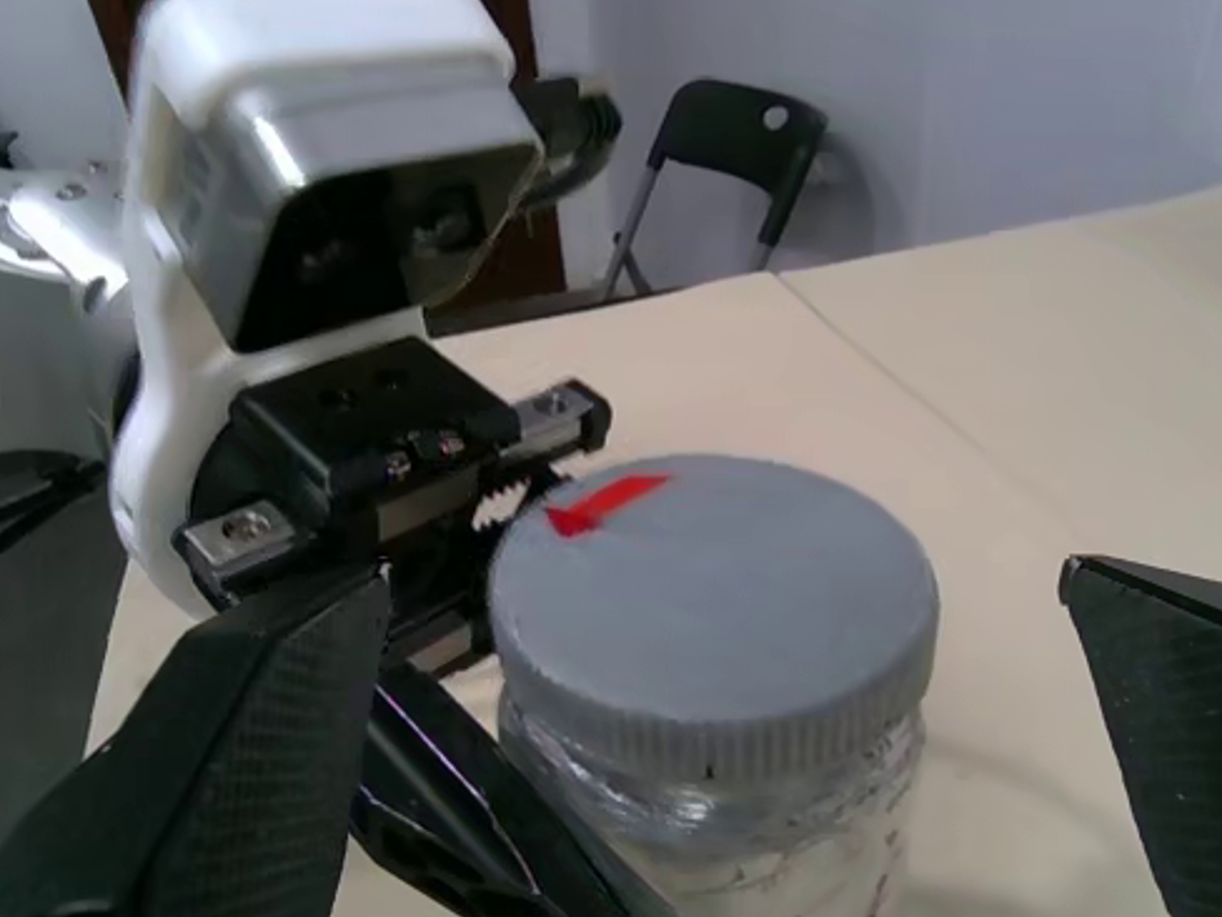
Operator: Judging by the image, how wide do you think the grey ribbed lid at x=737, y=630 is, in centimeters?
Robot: 4.7
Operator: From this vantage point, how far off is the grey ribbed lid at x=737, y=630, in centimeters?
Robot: 10.2
